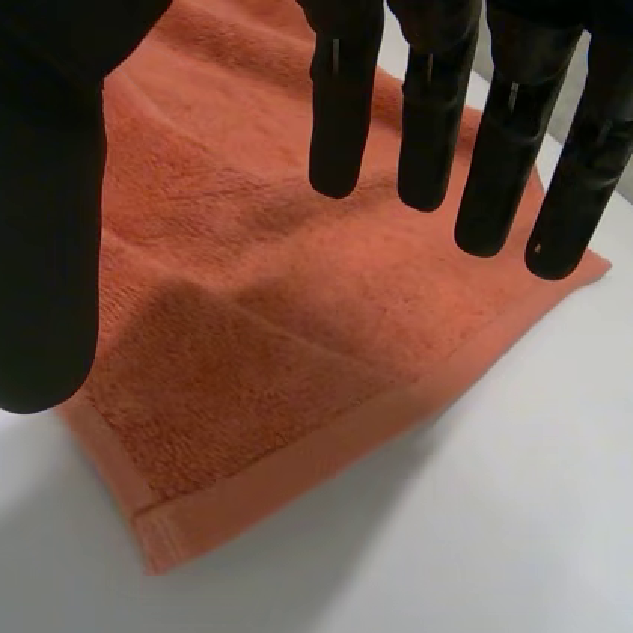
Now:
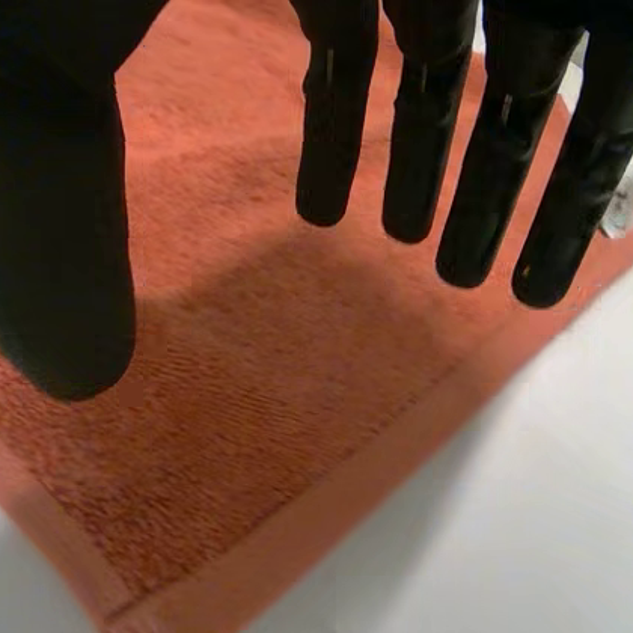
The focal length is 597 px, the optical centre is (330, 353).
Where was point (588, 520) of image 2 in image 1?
[523, 575]
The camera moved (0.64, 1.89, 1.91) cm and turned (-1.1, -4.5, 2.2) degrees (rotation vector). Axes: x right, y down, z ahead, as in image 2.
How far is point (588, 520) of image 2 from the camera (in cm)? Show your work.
Match in image 1: (523, 575)
Lens distortion: small
Corrected for the turn = (523, 575) rotated by (1.1, 4.5, -2.2) degrees = (583, 560)
Disparity in y = 560 − 520 = 40 px
Pixels from centre = 560 − 353 = 207 px
Depth = (focal length × move down − pixels from centre × move ahead) ÷ disparity = (597 × 1.89 − 207 × 1.91) ÷ 40 = (1128.33 − 395.37) ÷ 40 = 732.96 ÷ 40 = 18.3 cm
